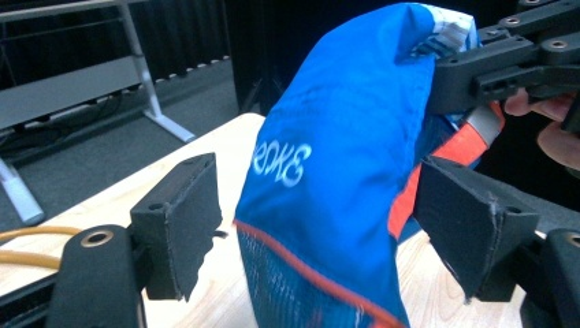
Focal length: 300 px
What is the depth value of point (0,217)? Answer: 1.22 m.
distance from camera to point (528,43)? Answer: 0.10 m.
Camera-to-point (104,22) range? Answer: 1.64 m.
Tell me the distance between the camera and point (394,181). Answer: 0.07 m.
Depth to point (178,110), please. Answer: 1.91 m.
How far back from the lens is point (97,22)? Answer: 1.62 m.
Please estimate how far point (163,62) lies from point (97,22). Answer: 0.57 m.
